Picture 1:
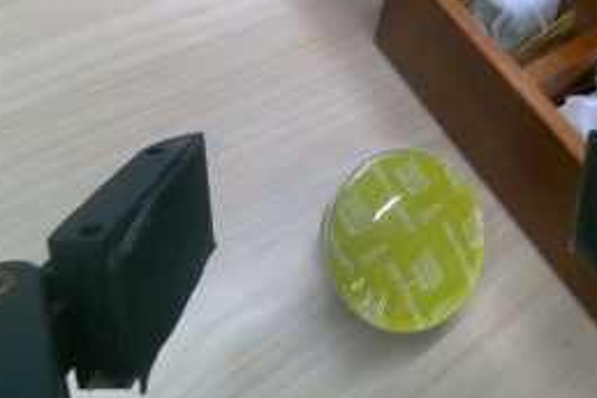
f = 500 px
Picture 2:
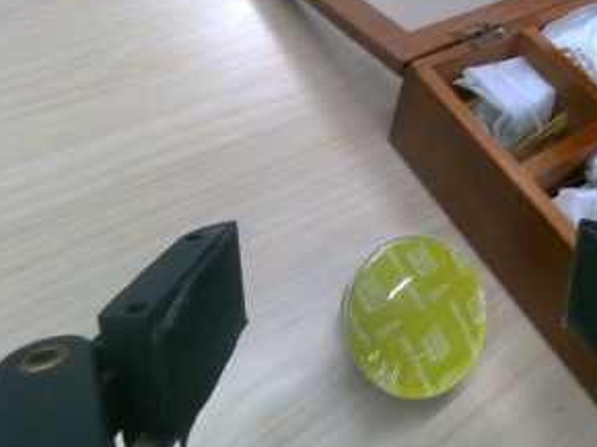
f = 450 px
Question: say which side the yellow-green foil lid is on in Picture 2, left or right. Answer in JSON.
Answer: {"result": "right"}

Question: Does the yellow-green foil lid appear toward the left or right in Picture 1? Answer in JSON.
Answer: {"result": "right"}

